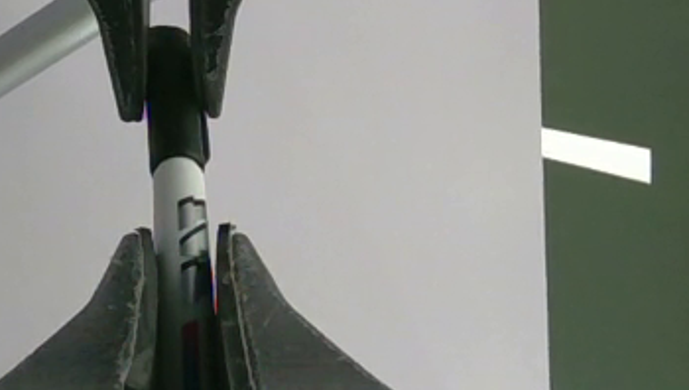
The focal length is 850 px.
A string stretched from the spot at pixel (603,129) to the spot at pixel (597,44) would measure 4 inches.
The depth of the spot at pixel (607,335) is 47 inches.
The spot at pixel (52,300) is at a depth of 29 inches.
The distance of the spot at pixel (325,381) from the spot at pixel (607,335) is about 46 inches.
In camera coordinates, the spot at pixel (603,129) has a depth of 44 inches.
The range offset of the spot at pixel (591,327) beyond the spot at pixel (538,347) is 8 inches.
